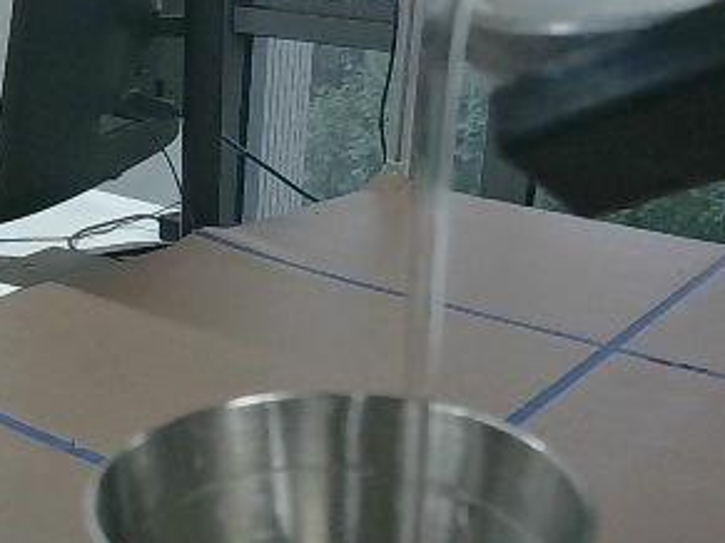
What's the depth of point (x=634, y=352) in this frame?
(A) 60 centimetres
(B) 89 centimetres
B
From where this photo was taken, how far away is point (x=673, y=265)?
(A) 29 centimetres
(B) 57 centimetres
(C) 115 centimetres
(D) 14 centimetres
C
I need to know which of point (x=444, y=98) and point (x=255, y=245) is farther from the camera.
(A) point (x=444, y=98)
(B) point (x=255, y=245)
B
